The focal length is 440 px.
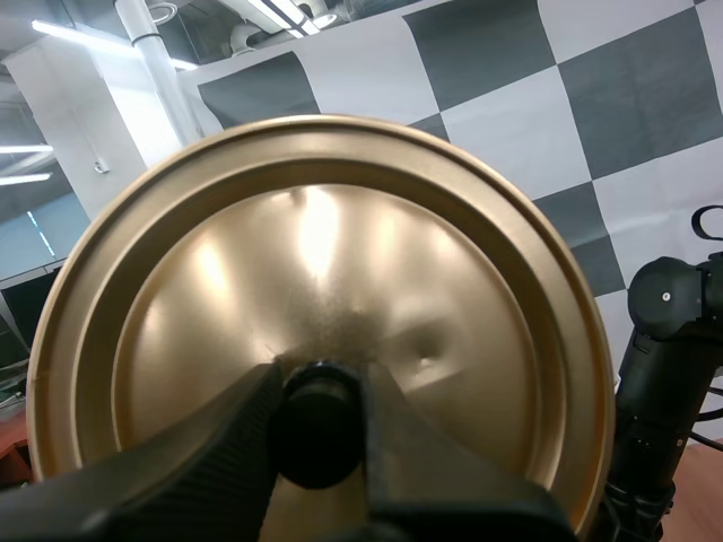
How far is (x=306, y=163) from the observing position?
0.486 feet

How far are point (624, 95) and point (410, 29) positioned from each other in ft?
0.94

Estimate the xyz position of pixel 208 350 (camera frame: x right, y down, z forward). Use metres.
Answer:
(-0.054, 0.027, 0.146)

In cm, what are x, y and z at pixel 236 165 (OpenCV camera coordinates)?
(-4.5, -3.5, 14.7)

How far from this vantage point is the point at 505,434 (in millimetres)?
146

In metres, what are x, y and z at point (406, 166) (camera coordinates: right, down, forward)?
(0.012, -0.035, 0.148)

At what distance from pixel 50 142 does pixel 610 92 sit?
15.405 ft

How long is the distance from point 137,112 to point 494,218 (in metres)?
4.29

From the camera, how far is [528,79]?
57.1 cm

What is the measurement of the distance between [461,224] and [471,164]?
0.02 meters

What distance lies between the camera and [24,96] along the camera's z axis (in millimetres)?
3812

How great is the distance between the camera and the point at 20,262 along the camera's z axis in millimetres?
4464

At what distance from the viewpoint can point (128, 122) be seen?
11.986 ft

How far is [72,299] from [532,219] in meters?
0.15

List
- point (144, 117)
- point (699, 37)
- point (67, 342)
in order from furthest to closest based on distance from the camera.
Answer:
point (144, 117) → point (699, 37) → point (67, 342)

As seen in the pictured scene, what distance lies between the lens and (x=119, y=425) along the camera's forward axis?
5.78 inches

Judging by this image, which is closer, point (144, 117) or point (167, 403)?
point (167, 403)

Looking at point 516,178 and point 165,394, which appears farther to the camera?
point 516,178

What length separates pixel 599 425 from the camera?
0.14 meters

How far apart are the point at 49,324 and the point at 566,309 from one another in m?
0.17

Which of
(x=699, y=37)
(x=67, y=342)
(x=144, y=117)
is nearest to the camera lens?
(x=67, y=342)

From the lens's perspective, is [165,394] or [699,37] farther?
[699,37]

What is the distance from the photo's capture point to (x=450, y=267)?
0.491ft
